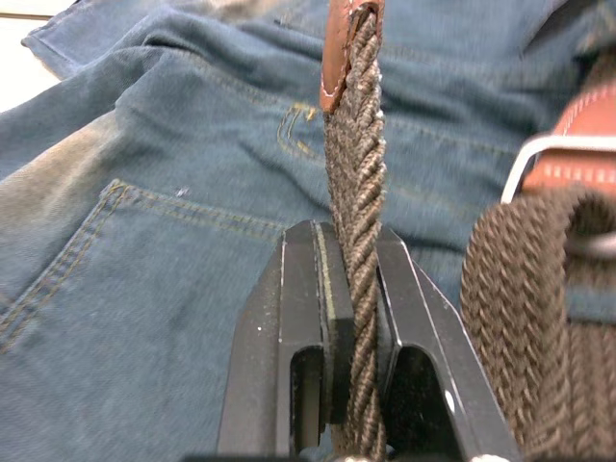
Operator: I need to know if the point at (425, 135) is closer than 9.7 cm to the camera. Reply YES or NO.
Robot: NO
Operator: Quick one: depth of the point at (130, 214)?
Robot: 19.6 cm
Operator: Which object lies further away from the lens, the point at (61, 417) or the point at (198, 112)?
Robot: The point at (198, 112)
Operator: Need to know if the point at (310, 114) is further from the camera than the point at (171, 32). Reply YES or NO.
Robot: NO
Operator: What depth does the camera see the point at (217, 48) at?
Robot: 25.4 cm
Operator: Tell me the distance between the point at (425, 135) and the point at (217, 48).
Robot: 15.2 cm
Operator: How far are the point at (130, 214) and the point at (310, 114) from each other?
Robot: 11.4 cm
